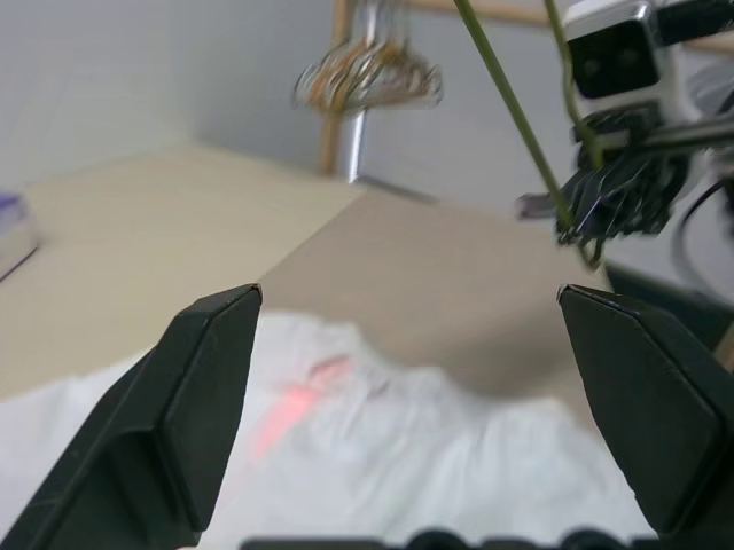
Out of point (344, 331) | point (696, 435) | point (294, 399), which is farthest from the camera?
point (344, 331)

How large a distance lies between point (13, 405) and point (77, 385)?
1.44 inches

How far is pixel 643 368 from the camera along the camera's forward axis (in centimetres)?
7.3

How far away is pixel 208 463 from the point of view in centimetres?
7.2

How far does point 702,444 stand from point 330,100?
70.8cm

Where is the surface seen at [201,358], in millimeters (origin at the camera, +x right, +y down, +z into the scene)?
(-25, 12, 69)

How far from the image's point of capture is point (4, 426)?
0.902 ft

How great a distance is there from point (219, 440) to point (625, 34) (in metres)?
0.245

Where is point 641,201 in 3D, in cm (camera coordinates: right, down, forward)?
(13.3, -3.7, 21.8)

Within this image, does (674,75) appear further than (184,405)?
Yes

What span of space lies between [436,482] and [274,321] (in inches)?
6.84

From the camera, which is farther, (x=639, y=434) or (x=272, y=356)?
(x=272, y=356)

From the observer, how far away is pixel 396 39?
766 millimetres

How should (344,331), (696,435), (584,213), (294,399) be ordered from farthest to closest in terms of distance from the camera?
(344,331)
(294,399)
(584,213)
(696,435)

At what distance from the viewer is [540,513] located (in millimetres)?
263

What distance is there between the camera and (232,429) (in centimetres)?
8.4

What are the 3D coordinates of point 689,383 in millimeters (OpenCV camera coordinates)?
(46, 15, 63)

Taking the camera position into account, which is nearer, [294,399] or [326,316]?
[294,399]

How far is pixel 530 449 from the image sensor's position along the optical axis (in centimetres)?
30.2

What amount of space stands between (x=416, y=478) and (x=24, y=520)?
24.8 centimetres

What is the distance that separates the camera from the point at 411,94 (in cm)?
81.2

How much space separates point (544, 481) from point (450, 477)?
6.1 centimetres

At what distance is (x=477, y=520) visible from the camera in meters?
0.255
